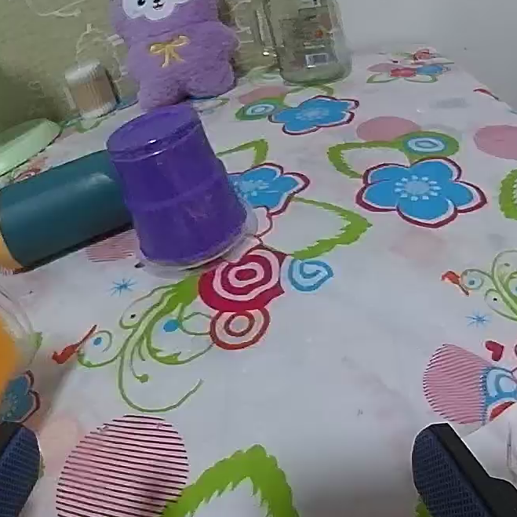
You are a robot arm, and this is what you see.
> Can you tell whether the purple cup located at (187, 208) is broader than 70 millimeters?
no
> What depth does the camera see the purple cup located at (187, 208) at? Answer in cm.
25.2 centimeters
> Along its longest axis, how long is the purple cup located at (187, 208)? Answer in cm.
9.0 centimeters
